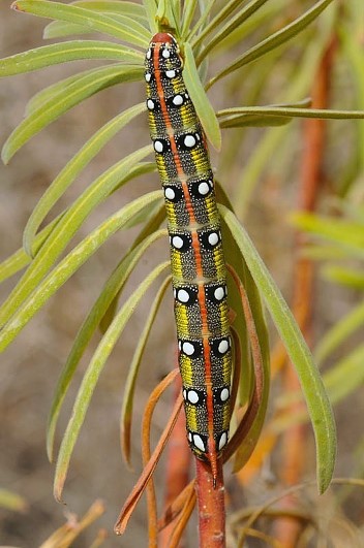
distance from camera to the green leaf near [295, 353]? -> About 7.5 inches from the camera.
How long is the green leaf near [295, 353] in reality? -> My estimate is 1.9 inches.
